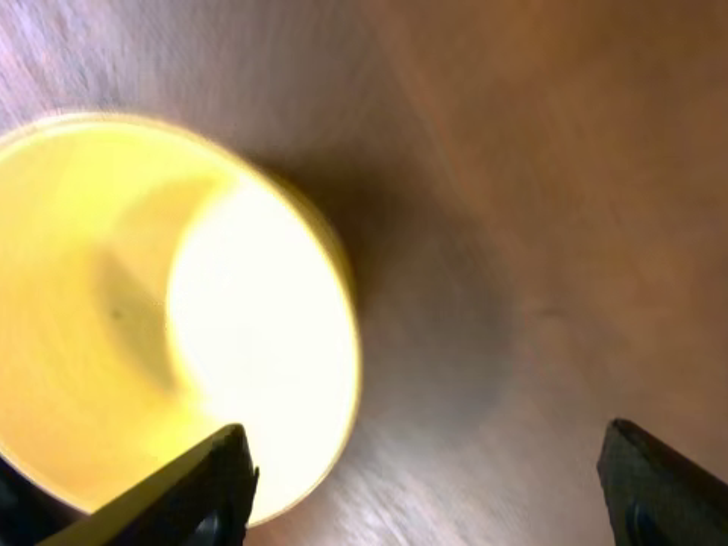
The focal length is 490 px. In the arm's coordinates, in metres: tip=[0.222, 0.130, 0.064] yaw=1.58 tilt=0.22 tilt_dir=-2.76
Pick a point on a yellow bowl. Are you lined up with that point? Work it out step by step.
Yellow bowl: at (149, 308)
Where the gripper would land: (448, 316)
Error right in the image ≈ -0.107 m
Error up in the image ≈ 0.000 m
Image right, in the arm's axes = (cos(yaw), sin(yaw)) = (cos(1.58), sin(1.58)) = (-0.009, 1.000)
Image up, in the arm's axes = (-sin(yaw), cos(yaw)) = (-1.000, -0.009)
Move = error right × image right + error up × image up = -0.107 × (-0.009, 1.000) + 0.000 × (-1.000, -0.009) = (0.001, -0.107) m
Target = tip + move = (0.222, 0.130) + (0.001, -0.107) = (0.223, 0.023) m
Distance to move = √(0.001² + (-0.107)²) = 0.107 m
Lined up (within 0.02 m)? 0.107 ≥ 0.02, so no
